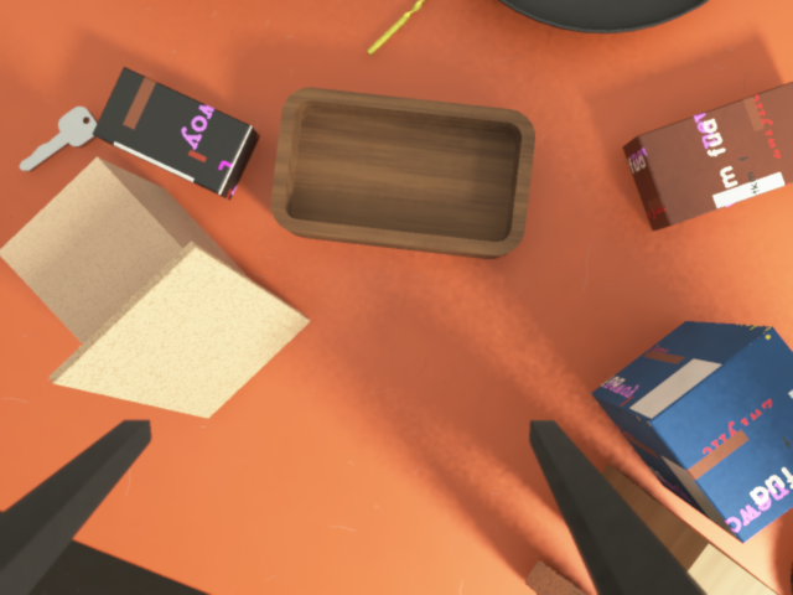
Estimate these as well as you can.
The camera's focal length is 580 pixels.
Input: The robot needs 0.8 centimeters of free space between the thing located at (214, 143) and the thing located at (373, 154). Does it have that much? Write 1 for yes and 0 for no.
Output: 1
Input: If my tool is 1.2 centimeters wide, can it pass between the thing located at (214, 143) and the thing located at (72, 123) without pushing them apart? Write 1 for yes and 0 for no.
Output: 0
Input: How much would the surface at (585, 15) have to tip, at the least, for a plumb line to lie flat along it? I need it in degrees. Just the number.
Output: 66
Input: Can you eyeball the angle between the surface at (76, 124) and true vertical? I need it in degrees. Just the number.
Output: 89
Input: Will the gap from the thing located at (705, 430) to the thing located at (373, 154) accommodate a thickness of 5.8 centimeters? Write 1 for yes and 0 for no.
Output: 1
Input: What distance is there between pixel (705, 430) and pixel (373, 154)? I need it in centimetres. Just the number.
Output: 20.4
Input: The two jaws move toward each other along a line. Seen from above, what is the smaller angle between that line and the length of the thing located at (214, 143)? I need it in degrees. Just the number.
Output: 25
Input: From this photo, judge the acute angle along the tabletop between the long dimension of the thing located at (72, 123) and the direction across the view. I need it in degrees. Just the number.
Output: 35
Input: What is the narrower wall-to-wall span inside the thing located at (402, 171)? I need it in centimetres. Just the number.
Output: 6.0
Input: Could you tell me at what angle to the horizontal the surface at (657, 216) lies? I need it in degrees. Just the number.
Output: 90
